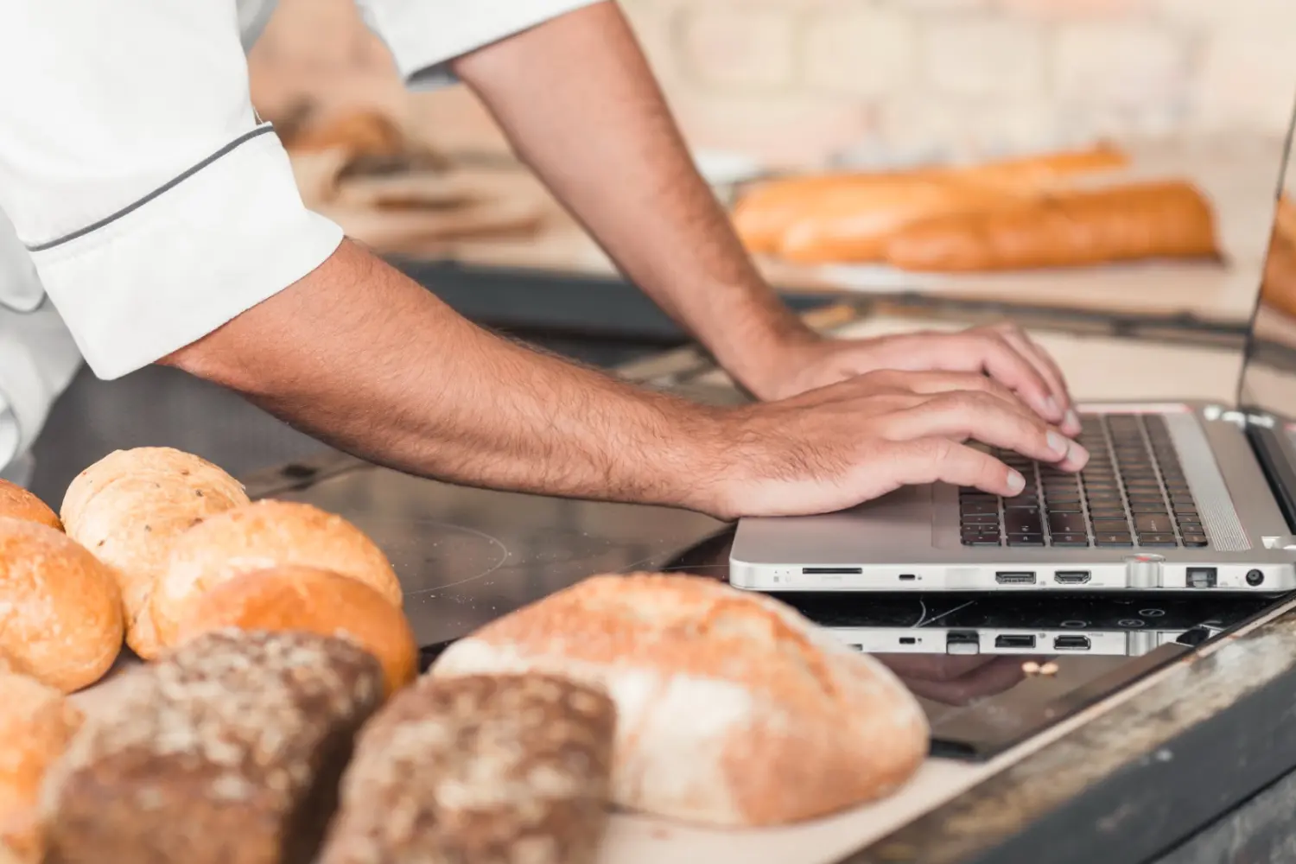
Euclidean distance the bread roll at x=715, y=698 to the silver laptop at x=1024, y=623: 21.4 cm
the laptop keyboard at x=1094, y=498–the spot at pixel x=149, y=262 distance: 46.6 cm
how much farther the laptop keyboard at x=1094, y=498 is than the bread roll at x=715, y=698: 27.1 cm
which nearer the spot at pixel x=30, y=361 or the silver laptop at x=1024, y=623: the silver laptop at x=1024, y=623
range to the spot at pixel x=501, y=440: 112.3 cm
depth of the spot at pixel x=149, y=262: 104.1 cm
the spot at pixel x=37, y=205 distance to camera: 103.7 cm
